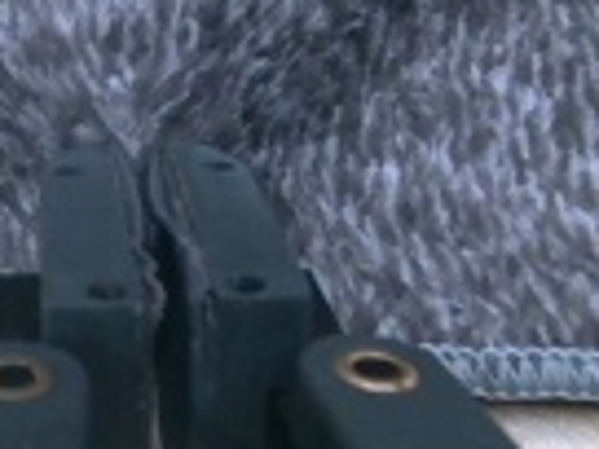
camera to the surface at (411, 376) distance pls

7.4 cm

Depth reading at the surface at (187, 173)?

9.2 cm

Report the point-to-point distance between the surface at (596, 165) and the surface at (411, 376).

4.2 cm

